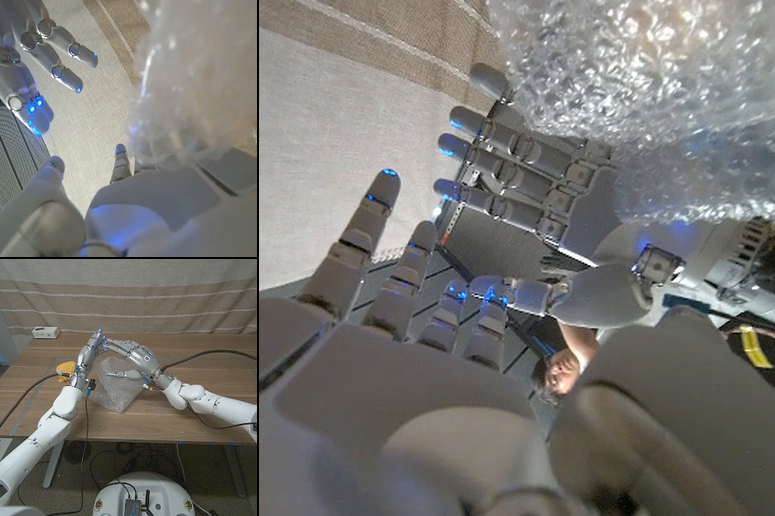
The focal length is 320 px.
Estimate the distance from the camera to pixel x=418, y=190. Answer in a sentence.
The photo places pixel x=418, y=190 at a depth of 95.7 cm.
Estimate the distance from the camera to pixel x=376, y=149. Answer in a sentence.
The photo places pixel x=376, y=149 at a depth of 71.5 cm.
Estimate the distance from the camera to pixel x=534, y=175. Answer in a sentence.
The photo places pixel x=534, y=175 at a depth of 23.4 cm.
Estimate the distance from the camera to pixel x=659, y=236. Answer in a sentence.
The photo places pixel x=659, y=236 at a depth of 23.5 cm.
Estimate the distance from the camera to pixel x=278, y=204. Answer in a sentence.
The photo places pixel x=278, y=204 at a depth of 58.6 cm.
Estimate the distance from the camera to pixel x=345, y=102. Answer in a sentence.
The photo places pixel x=345, y=102 at a depth of 58.0 cm.
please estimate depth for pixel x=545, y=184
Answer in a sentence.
The distance from the camera to pixel x=545, y=184 comes out to 23.5 cm.
